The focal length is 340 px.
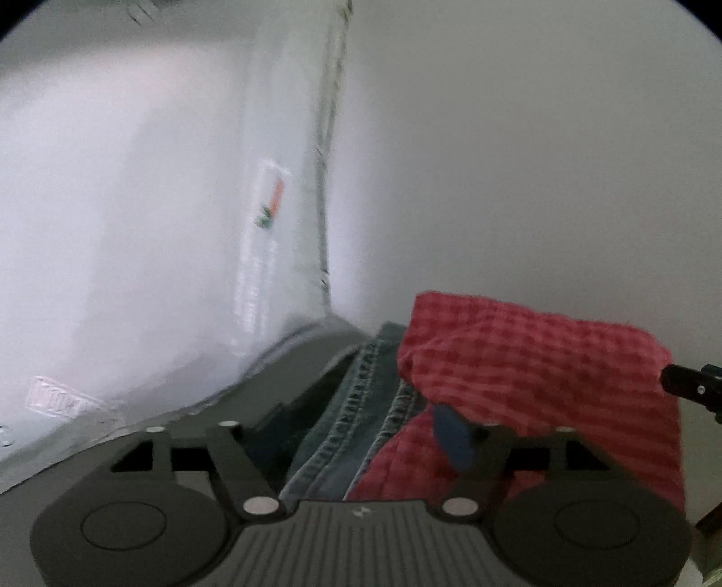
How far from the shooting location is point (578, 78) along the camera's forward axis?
8.40 inches

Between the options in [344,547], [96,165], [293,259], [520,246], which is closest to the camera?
[344,547]

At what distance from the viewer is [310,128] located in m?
0.34

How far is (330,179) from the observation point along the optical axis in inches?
17.43

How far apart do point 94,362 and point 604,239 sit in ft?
1.74

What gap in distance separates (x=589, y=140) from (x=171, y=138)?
38.5 cm

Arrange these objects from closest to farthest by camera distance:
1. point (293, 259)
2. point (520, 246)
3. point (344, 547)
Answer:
1. point (344, 547)
2. point (520, 246)
3. point (293, 259)

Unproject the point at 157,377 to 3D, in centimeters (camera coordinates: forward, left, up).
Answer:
(33.1, 22.6, -5.1)

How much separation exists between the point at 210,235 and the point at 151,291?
80mm

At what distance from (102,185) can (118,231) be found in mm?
45

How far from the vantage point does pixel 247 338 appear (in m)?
0.40

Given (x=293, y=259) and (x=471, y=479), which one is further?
(x=293, y=259)

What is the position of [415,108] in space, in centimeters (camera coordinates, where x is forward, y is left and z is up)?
(32.9, -6.2, 25.4)

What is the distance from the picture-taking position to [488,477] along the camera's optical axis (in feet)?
0.23

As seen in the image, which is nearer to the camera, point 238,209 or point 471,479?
point 471,479

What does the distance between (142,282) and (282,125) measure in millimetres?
212

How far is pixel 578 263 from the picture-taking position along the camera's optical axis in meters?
0.30

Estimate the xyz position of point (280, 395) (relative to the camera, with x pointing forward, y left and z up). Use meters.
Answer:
(0.403, 0.097, -0.077)

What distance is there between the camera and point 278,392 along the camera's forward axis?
0.41 meters

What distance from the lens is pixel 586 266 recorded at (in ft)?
0.98

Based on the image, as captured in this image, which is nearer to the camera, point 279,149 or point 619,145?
point 619,145

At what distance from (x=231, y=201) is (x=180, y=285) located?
0.10 metres

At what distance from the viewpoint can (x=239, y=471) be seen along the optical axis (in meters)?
0.07
